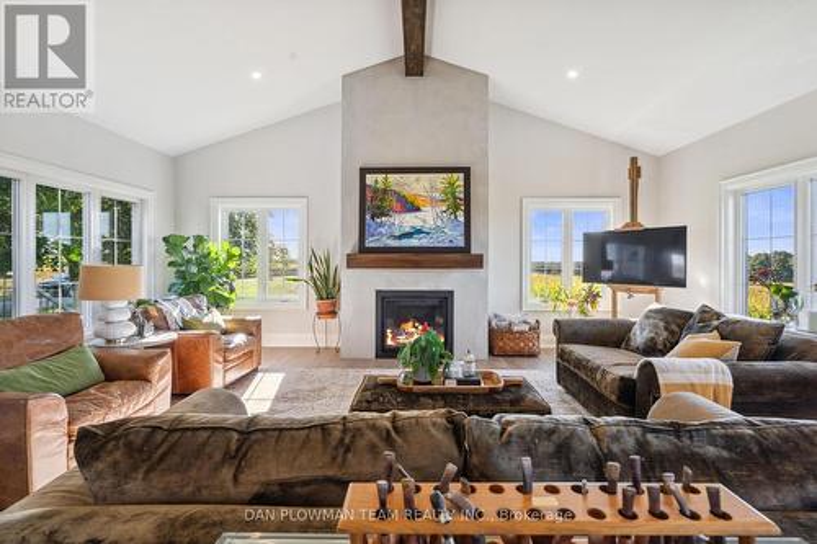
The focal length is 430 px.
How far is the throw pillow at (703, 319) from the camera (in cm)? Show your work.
Edge pixels: (703, 304), (682, 338)
Physical span ≈ 30.2 cm
Span in pixels = √((703 − 682)² + (338 − 304)²) = 40 px
Distance from the camera = focal length × physical span ÷ span in pixels = 430 × 30.2 ÷ 40 = 324.6 cm
